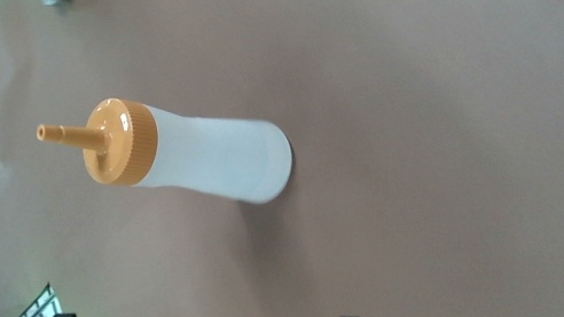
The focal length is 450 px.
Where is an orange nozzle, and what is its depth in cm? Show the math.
Location: (79, 136)
Endpoints: (38, 128), (108, 143)
Apparent size = sqrt((108 - 38)**2 + (143 - 128)**2) = 72 px
Real size ~ 3.9 cm
Depth = focal length * real size / apparent size = 450 * 3.9 / 72 = 24.4 cm
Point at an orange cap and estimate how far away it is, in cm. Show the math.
Location: (117, 140)
Endpoints: (37, 137), (156, 143)
Apparent size = sqrt((156 - 37)**2 + (143 - 137)**2) = 119 px
Real size ~ 6.6 cm
Depth = focal length * real size / apparent size = 450 * 6.6 / 119 = 25.0 cm
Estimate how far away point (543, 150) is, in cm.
25.6
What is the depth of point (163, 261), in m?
0.456
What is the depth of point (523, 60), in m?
0.267
